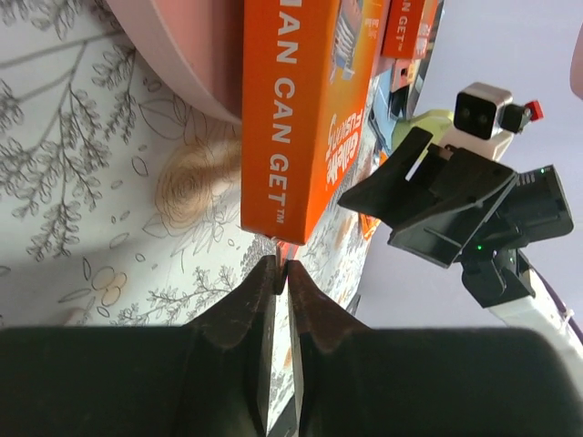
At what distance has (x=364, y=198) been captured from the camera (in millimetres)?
338

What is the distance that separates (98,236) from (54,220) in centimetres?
1.8

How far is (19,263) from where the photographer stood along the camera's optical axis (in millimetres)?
98

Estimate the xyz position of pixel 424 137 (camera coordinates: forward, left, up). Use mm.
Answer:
(349, -137, 82)

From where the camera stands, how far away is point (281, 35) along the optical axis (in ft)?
0.300

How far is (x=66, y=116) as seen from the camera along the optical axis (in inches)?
3.86

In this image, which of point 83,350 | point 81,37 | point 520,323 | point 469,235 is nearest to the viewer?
point 83,350

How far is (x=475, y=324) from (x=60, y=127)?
93.9 centimetres

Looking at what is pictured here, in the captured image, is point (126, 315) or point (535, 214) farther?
point (535, 214)

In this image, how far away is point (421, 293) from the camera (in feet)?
2.891

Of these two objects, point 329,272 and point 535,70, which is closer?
point 329,272

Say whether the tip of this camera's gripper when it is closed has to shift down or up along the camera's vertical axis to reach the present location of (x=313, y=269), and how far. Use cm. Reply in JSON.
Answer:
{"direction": "down", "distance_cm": 3.8}

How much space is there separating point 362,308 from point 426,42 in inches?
29.36

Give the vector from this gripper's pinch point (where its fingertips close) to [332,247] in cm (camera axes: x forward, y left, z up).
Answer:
(32.5, -6.6, -1.6)

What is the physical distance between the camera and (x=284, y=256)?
136mm

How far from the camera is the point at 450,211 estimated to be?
29.0cm

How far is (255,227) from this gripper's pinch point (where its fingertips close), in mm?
32

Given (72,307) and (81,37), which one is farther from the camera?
(72,307)

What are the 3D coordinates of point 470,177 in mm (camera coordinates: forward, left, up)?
(319, -167, 40)

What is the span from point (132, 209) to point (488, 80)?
0.837m

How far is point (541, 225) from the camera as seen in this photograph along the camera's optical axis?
368 mm

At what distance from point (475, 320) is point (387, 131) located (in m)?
0.539

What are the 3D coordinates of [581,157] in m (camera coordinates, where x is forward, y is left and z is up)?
(0.706, -0.595, 0.130)

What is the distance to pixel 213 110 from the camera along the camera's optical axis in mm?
117

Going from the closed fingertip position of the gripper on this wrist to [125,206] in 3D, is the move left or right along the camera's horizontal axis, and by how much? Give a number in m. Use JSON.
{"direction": "left", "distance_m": 0.055}

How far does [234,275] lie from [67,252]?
0.401 ft

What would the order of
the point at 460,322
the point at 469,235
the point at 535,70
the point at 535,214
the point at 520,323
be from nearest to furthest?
the point at 469,235
the point at 535,214
the point at 520,323
the point at 535,70
the point at 460,322
